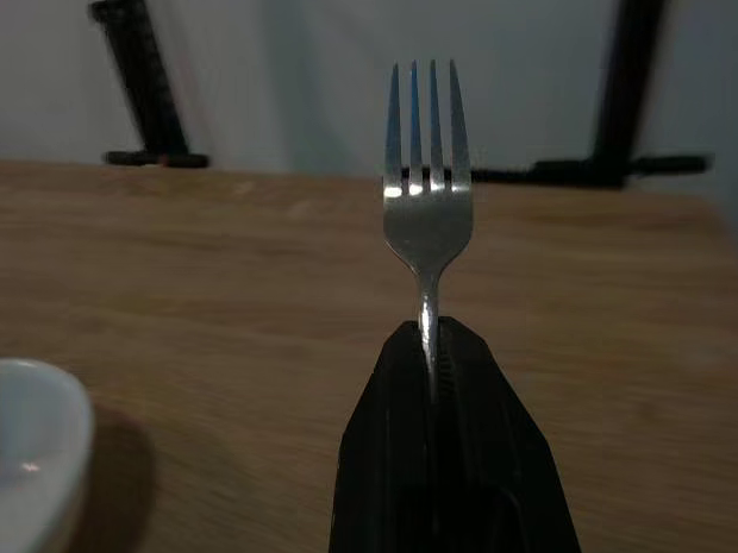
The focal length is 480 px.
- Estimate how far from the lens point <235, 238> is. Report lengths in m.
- 0.415 m.
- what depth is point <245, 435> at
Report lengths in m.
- 0.240 m.
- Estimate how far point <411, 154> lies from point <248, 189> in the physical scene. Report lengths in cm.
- 40.2 cm.
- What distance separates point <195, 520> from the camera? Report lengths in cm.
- 20.4 cm.
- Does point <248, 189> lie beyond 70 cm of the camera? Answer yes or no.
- No.
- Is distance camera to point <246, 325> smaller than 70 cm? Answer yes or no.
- Yes.
